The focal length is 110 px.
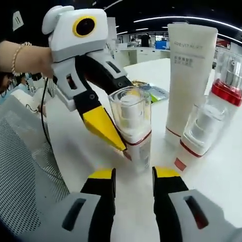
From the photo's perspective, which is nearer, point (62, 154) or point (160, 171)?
point (160, 171)

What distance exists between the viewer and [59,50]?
0.284 feet

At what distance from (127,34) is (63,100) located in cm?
638.7

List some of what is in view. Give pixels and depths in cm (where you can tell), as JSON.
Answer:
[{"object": "tall white tube", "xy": [188, 75], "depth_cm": 9.4}, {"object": "red-collared pump bottle", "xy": [226, 83]}, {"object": "small clear-capped bottle", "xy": [133, 128]}]

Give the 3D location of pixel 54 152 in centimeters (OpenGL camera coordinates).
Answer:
(-15.9, -7.1, -20.8)

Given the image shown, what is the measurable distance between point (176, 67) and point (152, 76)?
0.40m

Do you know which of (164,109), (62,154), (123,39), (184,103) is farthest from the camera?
(123,39)

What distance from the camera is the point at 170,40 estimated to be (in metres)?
0.09

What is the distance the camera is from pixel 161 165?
150 millimetres

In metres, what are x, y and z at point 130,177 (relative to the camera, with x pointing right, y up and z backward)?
(0.013, -0.086, -0.146)

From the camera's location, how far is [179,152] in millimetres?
91

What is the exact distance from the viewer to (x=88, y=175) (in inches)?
6.24

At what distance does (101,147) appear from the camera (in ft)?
0.66

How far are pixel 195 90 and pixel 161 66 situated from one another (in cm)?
64.8

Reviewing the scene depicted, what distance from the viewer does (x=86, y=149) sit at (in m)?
0.20

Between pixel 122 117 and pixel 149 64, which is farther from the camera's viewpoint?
pixel 149 64

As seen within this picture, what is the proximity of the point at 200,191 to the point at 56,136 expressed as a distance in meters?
0.33

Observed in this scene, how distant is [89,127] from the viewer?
99 mm
